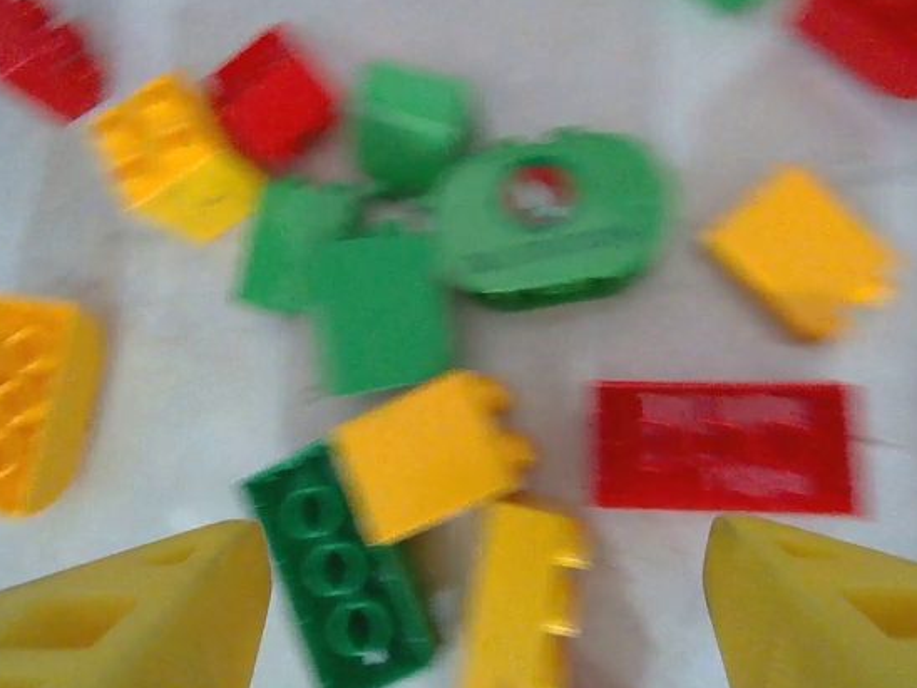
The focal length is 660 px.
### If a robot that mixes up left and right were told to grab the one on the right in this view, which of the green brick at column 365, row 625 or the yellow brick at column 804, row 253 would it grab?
the green brick

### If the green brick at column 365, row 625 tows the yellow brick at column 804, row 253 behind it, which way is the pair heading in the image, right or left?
left

